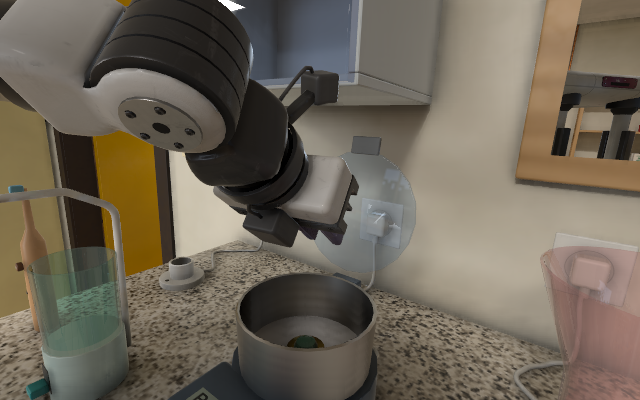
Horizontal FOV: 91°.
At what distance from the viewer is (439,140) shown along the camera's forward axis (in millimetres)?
504

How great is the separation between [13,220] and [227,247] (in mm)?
1466

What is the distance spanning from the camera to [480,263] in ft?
1.63

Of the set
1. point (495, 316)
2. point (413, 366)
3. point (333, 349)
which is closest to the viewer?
point (333, 349)

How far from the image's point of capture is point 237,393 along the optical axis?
31.1 cm

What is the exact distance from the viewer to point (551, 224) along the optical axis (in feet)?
1.43

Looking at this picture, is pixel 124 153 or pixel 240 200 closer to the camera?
pixel 240 200

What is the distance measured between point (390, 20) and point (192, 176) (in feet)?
2.44

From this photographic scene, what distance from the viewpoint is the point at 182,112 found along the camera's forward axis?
0.463 ft

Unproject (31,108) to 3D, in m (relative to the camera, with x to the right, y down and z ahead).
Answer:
(-0.147, -0.047, 0.162)

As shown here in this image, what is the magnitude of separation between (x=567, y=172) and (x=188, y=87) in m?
0.46

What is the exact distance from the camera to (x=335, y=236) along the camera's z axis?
1.052ft

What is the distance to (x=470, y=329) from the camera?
19.44 inches

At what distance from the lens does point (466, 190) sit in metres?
0.49

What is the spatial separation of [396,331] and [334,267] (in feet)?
0.70

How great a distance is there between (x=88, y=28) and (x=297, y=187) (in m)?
0.14

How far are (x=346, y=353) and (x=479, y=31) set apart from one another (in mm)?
459

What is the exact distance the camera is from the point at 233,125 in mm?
160

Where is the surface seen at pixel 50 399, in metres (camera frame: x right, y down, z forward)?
(-0.292, 0.216, 0.342)

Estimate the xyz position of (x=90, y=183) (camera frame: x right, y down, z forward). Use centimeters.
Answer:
(-118.1, -8.5, 162.5)

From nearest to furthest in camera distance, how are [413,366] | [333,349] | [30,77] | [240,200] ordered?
1. [30,77]
2. [240,200]
3. [333,349]
4. [413,366]
